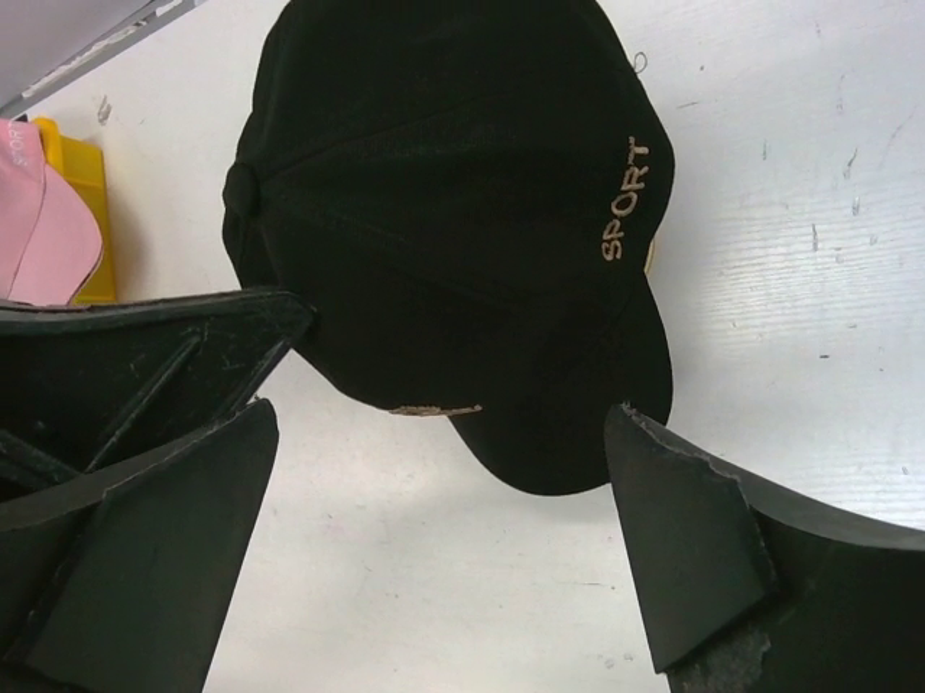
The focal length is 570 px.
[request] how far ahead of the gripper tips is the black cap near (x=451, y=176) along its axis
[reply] Looks like 7.0 cm.
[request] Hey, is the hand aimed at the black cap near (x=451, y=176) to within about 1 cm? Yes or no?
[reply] no
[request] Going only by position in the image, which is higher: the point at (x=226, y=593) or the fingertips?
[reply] In the image, the fingertips appear higher than the point at (x=226, y=593).
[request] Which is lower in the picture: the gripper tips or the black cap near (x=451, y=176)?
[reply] In the picture, the gripper tips appear lower than the black cap near (x=451, y=176).
